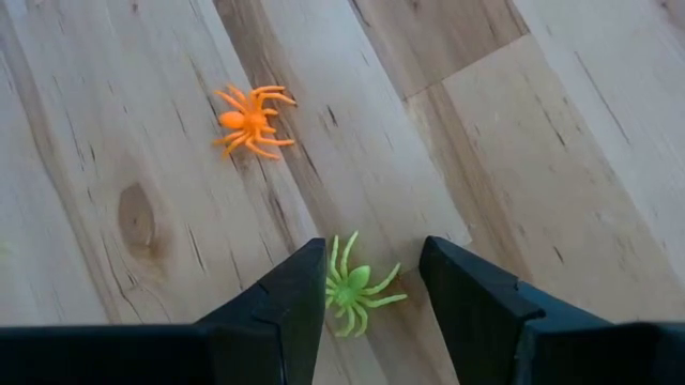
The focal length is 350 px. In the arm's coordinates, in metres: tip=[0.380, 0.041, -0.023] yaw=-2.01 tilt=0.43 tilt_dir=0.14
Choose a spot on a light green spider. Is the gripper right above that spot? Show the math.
Light green spider: pixel (355, 289)
Spot straight below the gripper: (383, 251)
Offset right in the image ≈ -0.005 m
Offset up in the image ≈ -0.008 m
Image right, in the arm's axes = (cos(yaw), sin(yaw)) = (cos(-2.01), sin(-2.01)) = (-0.425, -0.905)
Image up, in the arm's axes = (-sin(yaw), cos(yaw)) = (0.905, -0.425)
Move = offset right × image right + offset up × image up = -0.005 × (-0.425, -0.905) + (-0.008) × (0.905, -0.425) = (-0.005, 0.008) m
Target = tip + move = (0.380, 0.041) + (-0.005, 0.008) = (0.375, 0.049) m
Distance to move = √((-0.005)² + 0.008²) = 0.009 m
Lined up (within 0.02 m)? 0.009 < 0.02, so yes
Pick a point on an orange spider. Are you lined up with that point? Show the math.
Orange spider: pixel (252, 121)
Spot straight below the gripper: (383, 251)
Offset right in the image ≈ -0.035 m
Offset up in the image ≈ 0.039 m
Image right, in the arm's axes = (cos(yaw), sin(yaw)) = (cos(-2.01), sin(-2.01)) = (-0.425, -0.905)
Image up, in the arm's axes = (-sin(yaw), cos(yaw)) = (0.905, -0.425)
Move = offset right × image right + offset up × image up = -0.035 × (-0.425, -0.905) + 0.039 × (0.905, -0.425) = (0.050, 0.015) m
Target = tip + move = (0.380, 0.041) + (0.050, 0.015) = (0.430, 0.056) m
Distance to move = √(0.050² + 0.015²) = 0.052 m
Lined up (within 0.02 m)? 0.052 ≥ 0.02, so no
